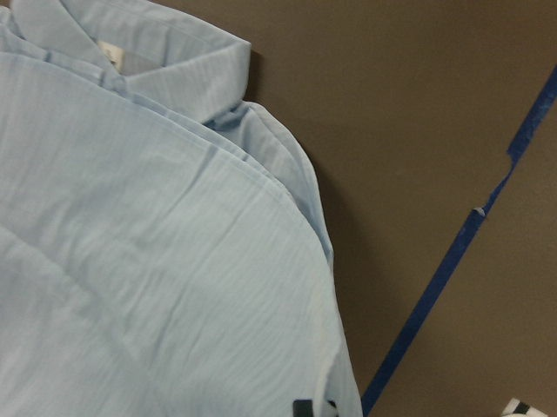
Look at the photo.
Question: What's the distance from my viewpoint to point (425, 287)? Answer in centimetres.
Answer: 27.2

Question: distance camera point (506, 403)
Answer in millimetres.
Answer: 265

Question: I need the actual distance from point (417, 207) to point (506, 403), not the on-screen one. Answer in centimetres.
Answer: 14.2

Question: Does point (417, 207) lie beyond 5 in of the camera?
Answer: Yes

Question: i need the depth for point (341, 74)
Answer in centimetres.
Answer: 27.8

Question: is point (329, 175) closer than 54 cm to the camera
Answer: Yes

